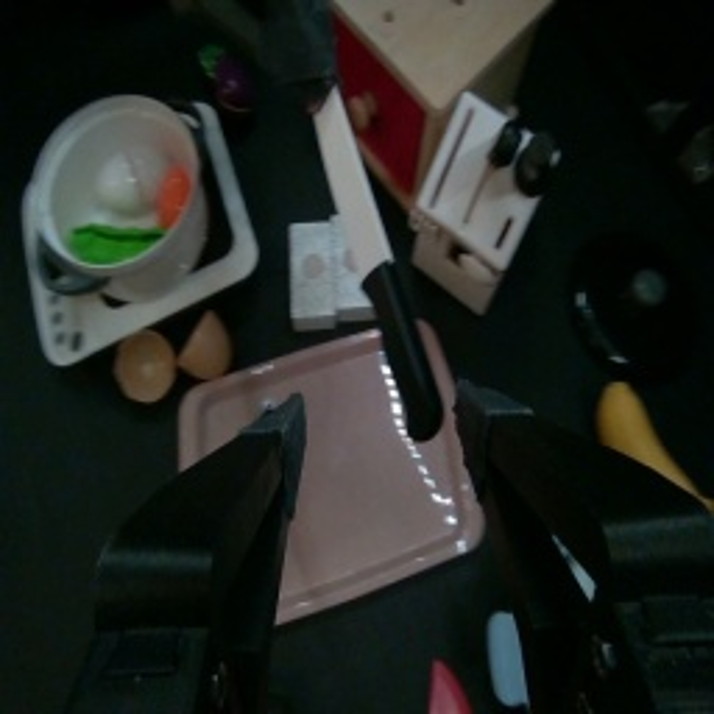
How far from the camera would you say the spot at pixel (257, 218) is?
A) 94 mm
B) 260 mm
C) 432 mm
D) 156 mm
C
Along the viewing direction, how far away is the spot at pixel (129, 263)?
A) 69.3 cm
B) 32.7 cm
B
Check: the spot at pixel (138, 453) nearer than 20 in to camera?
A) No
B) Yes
B
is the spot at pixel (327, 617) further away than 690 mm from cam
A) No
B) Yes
A
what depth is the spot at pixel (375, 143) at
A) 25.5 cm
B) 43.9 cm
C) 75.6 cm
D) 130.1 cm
B
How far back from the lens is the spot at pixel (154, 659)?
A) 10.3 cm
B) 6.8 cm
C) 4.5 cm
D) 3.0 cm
B
